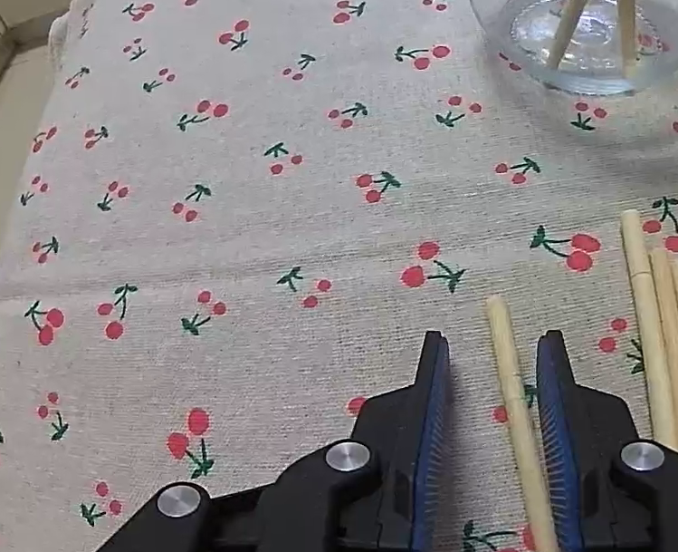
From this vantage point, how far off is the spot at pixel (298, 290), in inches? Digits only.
5.9
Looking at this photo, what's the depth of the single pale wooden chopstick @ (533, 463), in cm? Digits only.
11.5
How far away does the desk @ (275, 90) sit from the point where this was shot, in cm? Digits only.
18.8
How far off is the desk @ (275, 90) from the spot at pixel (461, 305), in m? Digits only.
0.103
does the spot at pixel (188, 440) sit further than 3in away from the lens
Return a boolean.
True
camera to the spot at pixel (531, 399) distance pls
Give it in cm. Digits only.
12.3
